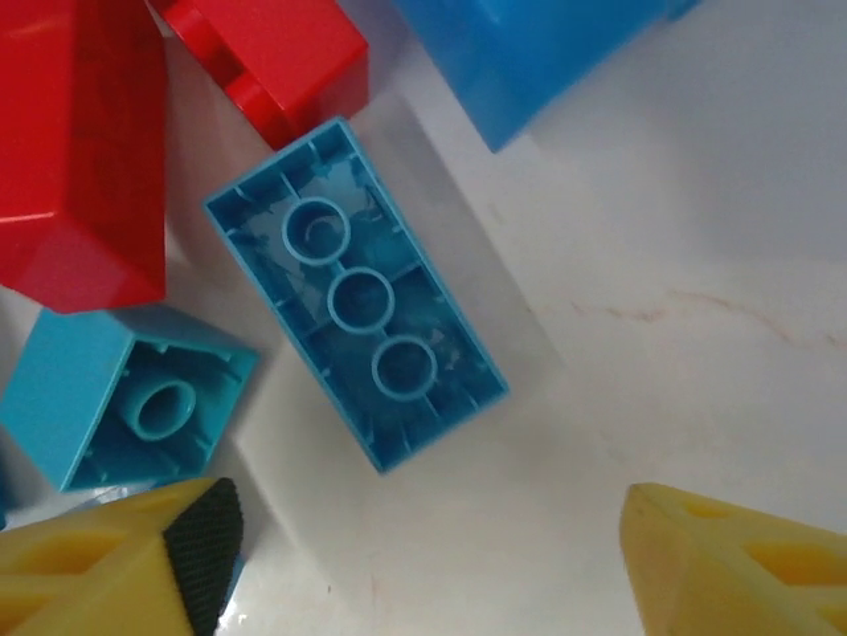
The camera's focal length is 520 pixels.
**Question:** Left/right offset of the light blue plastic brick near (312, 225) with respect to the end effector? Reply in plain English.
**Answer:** The arm's lateral step to align the jaws with the light blue plastic brick near (312, 225) is 24 mm left.

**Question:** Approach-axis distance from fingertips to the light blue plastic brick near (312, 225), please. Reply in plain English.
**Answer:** Along the tool axis, the light blue plastic brick near (312, 225) sits beyond the tool tip by 36 mm.

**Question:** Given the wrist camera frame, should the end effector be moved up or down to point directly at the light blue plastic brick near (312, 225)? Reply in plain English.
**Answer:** In the camera picture, the vertical way to aim at the light blue plastic brick near (312, 225) is up.

